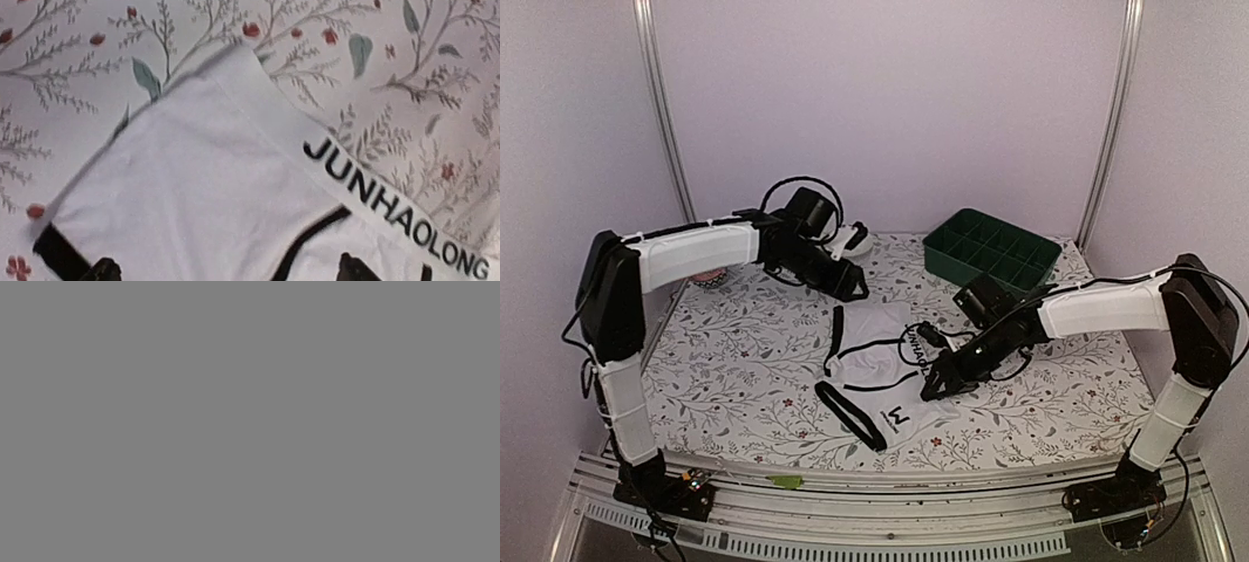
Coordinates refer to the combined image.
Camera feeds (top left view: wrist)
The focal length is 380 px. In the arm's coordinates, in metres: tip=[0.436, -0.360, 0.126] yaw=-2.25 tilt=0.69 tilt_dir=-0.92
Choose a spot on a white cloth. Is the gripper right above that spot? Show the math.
White cloth: pixel (200, 204)
Spot straight below the gripper: (189, 220)
Gap right in the image ≈ 0.006 m
Gap up in the image ≈ 0.010 m
Image right, in the arm's axes = (cos(yaw), sin(yaw)) = (cos(-2.25), sin(-2.25)) = (-0.628, -0.778)
Image up, in the arm's axes = (-sin(yaw), cos(yaw)) = (0.778, -0.628)
Move = gap right × image right + gap up × image up = 0.006 × (-0.628, -0.778) + 0.010 × (0.778, -0.628) = (0.004, -0.011) m
Goal = tip + move = (0.436, -0.360) + (0.004, -0.011) = (0.440, -0.371) m
Length of the move = √(0.004² + (-0.011)²) = 0.012 m
Lined up (within 0.02 m)? 0.012 < 0.02, so yes
